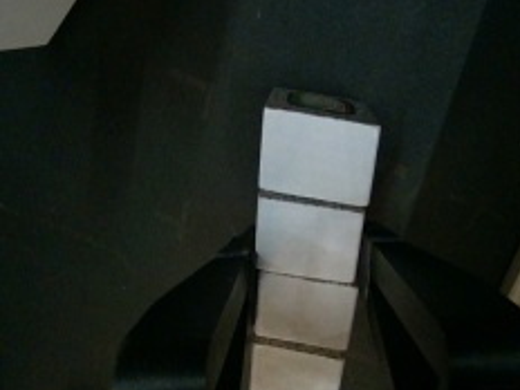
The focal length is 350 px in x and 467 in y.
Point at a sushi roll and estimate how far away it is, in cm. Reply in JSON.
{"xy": [312, 214], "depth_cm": 12.0}
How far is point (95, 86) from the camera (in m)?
0.16
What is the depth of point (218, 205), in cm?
16.7
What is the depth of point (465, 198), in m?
0.16
